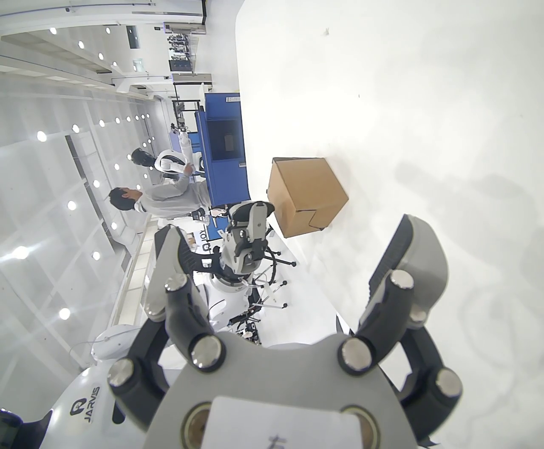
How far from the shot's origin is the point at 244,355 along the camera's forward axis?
0.197ft

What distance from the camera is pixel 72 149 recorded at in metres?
4.43

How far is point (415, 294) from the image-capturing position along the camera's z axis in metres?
0.07

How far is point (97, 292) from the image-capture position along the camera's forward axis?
14.435 feet

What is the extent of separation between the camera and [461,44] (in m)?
0.13

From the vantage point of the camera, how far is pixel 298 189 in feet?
0.88

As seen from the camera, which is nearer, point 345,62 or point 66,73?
point 345,62

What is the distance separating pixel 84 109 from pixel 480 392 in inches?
298.38

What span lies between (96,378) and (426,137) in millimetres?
704

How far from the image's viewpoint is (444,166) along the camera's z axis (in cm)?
16.5

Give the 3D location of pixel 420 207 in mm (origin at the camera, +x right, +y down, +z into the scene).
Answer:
(133, -10, 190)

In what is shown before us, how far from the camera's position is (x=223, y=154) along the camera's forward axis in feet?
4.55

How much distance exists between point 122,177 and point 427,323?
735.1cm

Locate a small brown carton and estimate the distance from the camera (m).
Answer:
[306, 196], 0.267 m

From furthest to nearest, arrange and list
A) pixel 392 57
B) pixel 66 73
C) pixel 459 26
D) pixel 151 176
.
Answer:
1. pixel 151 176
2. pixel 66 73
3. pixel 392 57
4. pixel 459 26

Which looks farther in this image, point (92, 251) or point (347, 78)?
point (92, 251)

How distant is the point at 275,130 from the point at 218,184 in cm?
98.4

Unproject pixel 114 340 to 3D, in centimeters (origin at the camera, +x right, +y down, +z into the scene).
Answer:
(-43.3, 32.1, 50.6)
